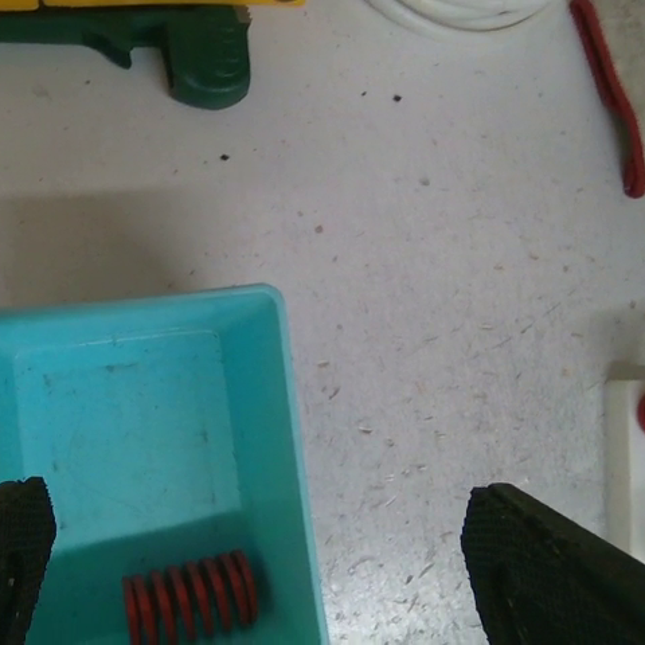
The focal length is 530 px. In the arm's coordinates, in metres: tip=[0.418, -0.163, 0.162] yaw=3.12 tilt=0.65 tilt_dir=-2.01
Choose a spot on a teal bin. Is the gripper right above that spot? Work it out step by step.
Teal bin: pixel (151, 409)
Spot straight below the gripper: (170, 449)
Gap right in the picture ≈ -0.008 m
Gap up in the picture ≈ 0.019 m
Picture right, in the arm's axes = (cos(yaw), sin(yaw)) = (cos(3.12), sin(3.12)) = (-1.000, 0.022)
Picture up, in the arm's axes = (-sin(yaw), cos(yaw)) = (-0.022, -1.000)
Move = gap right * picture right + gap up * picture up = -0.008 * (-1.000, 0.022) + 0.019 * (-0.022, -1.000) = (0.008, -0.019) m
Goal = tip + move = (0.418, -0.163) + (0.008, -0.019) = (0.426, -0.182) m
Length of the move = sqrt(0.008^2 + (-0.019)^2) = 0.021 m
Lined up (within 0.02 m)? 0.021 >= 0.02, so no
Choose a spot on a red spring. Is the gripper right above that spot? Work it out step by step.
Red spring: pixel (178, 594)
Spot straight below the gripper: (170, 449)
Gap right in the picture ≈ 0.001 m
Gap up in the picture ≈ -0.054 m
Picture right, in the arm's axes = (cos(yaw), sin(yaw)) = (cos(3.12), sin(3.12)) = (-1.000, 0.022)
Picture up, in the arm's axes = (-sin(yaw), cos(yaw)) = (-0.022, -1.000)
Move = gap right * picture right + gap up * picture up = 0.001 * (-1.000, 0.022) + (-0.054) * (-0.022, -1.000) = (0.000, 0.054) m
Goal = tip + move = (0.418, -0.163) + (0.000, 0.054) = (0.418, -0.109) m
Length of the move = sqrt(0.000^2 + 0.054^2) = 0.054 m
Lined up (within 0.02 m)? 0.054 >= 0.02, so no
